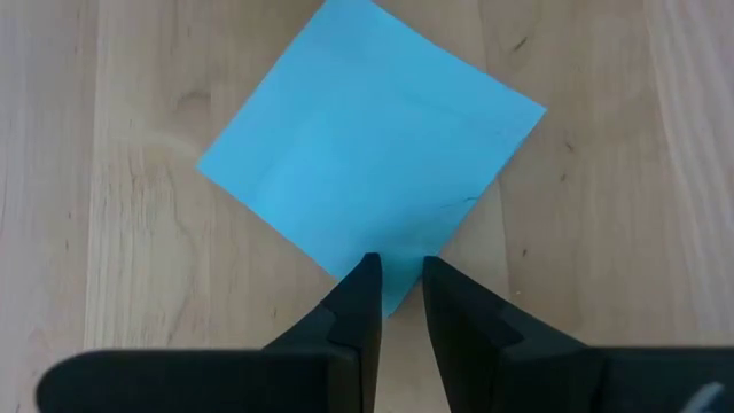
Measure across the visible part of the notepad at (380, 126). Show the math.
Real size ≈ 6.9 cm
Endpoints: (292, 242), (440, 49)
Size in the image = √((440 - 292)² + (242 - 49)²) = 243 px
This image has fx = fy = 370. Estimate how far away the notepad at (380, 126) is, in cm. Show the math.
Distance = focal length · real size / size in the image = 370 · 6.9 / 243 = 10.5 cm
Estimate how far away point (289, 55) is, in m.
0.110
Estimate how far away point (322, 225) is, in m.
0.106
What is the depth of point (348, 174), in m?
0.106
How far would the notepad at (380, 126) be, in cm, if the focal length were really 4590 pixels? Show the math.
Distance = focal length · real size / size in the image = 4590 · 6.9 / 243 = 130.3 cm
